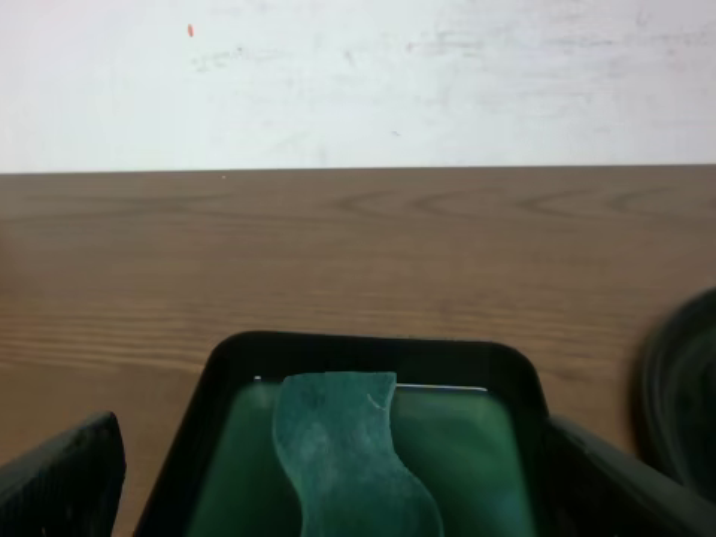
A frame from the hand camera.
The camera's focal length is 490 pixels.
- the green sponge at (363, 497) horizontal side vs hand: right
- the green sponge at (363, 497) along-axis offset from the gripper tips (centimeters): 8
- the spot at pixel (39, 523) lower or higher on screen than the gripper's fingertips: lower
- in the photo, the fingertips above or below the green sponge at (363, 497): above
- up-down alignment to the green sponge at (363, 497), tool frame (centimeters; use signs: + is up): -12
